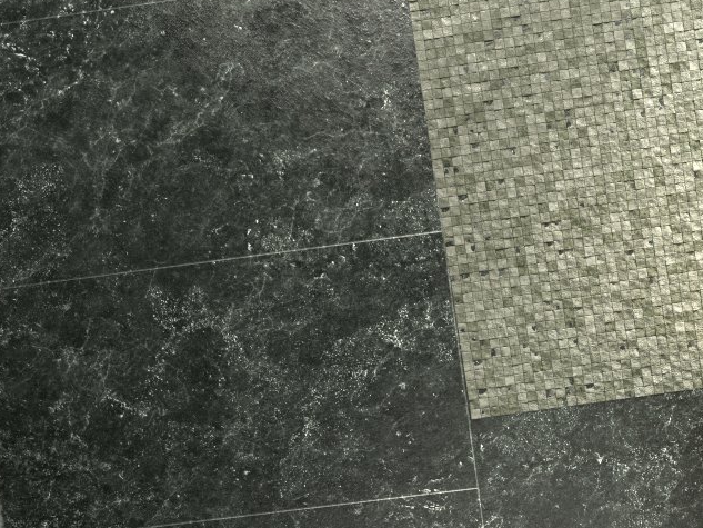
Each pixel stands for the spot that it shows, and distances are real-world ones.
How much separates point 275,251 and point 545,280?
572 mm

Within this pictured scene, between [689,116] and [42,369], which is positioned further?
[42,369]

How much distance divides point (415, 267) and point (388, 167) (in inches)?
8.5

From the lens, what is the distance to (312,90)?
6.76 ft

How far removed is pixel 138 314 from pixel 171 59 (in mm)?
542

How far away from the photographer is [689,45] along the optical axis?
1873 millimetres

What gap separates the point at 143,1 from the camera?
6.97ft

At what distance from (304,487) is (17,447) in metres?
0.63

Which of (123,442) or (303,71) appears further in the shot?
(123,442)

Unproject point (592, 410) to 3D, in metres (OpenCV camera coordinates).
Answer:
(0.50, 0.31, 1.99)

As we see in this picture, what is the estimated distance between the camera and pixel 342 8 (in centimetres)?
203

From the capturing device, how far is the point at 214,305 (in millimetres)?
2152

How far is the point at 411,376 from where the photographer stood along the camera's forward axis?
2.07 m

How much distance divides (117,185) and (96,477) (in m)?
0.63

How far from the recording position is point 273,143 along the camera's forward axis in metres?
2.09

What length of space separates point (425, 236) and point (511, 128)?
0.29 meters

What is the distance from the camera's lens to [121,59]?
2.15 meters

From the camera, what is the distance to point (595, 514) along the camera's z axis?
201 centimetres

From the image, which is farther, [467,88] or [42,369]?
[42,369]

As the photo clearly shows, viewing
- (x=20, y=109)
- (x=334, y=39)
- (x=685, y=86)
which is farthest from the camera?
(x=20, y=109)

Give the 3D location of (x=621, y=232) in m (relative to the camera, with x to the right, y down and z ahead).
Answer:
(0.55, -0.06, 1.94)

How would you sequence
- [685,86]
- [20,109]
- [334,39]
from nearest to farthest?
[685,86], [334,39], [20,109]

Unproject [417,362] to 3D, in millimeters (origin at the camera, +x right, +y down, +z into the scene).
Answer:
(139, 208, 2067)
